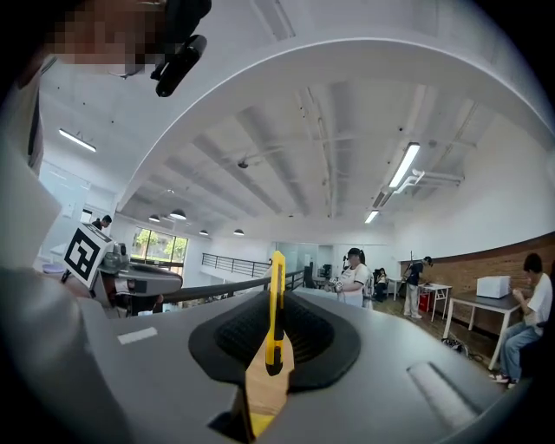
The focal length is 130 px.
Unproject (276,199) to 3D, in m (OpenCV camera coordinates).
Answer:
(-0.049, -1.017, 5.136)

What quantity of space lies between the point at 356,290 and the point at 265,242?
522.6 cm

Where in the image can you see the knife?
(276, 269)

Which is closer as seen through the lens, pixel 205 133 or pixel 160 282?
pixel 160 282

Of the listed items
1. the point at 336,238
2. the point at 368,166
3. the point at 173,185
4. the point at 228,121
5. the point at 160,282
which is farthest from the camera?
the point at 336,238

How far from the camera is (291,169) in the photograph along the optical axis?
3266mm

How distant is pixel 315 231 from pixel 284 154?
394.0 cm

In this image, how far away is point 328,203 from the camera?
4.464 m

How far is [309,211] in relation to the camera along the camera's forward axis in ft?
18.734

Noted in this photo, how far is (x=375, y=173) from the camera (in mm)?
2594

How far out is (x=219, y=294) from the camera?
1.010 metres

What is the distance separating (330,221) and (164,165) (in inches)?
257.77

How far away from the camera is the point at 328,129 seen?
1.820 metres

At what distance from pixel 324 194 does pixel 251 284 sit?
3721 mm

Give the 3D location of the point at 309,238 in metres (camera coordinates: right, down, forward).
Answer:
(1.453, 0.619, 5.880)

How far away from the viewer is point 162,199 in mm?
4977

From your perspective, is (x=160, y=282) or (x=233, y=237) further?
(x=233, y=237)

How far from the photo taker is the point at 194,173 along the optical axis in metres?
3.599
